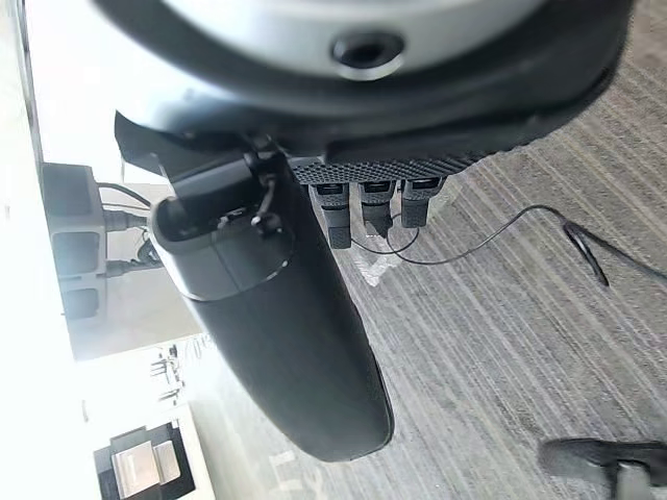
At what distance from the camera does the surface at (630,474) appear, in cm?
50.8

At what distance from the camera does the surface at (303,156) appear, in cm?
6.4

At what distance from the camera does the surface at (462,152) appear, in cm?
6.3

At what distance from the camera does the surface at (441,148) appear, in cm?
6.1

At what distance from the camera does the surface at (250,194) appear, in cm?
6.4

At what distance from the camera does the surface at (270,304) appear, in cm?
6.8

